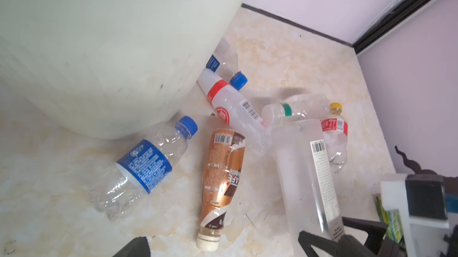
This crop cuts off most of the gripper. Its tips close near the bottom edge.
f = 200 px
Prompt: camera to the blue-labelled bottle located at (x=144, y=166) distance pls
(Unit: cm) Reply in plain English.
Response: About 24.0 centimeters.

Prompt: camera to the green-ringed bottle located at (x=298, y=108) distance pls
(Unit: cm) Reply in plain English.
Response: About 40.9 centimeters.

Prompt: camera to the red-banded bottle located at (x=231, y=105) distance pls
(Unit: cm) Reply in plain English.
Response: About 34.2 centimeters.

Prompt: camera to the frosted bottle located at (x=304, y=175) distance pls
(Unit: cm) Reply in plain English.
Response: About 24.5 centimeters.

Prompt: camera to the yellow-capped bottle located at (x=333, y=132) distance pls
(Unit: cm) Reply in plain English.
Response: About 43.9 centimeters.

Prompt: camera to the brown bottle located at (x=224, y=178) distance pls
(Unit: cm) Reply in plain English.
Response: About 29.0 centimeters.

Prompt: Find the left/right offset of the green-ringed bottle located at (x=298, y=108) relative to the tips of the gripper. (Unit: cm) Reply in plain English.
Response: Looks like 12.2 centimeters to the right.

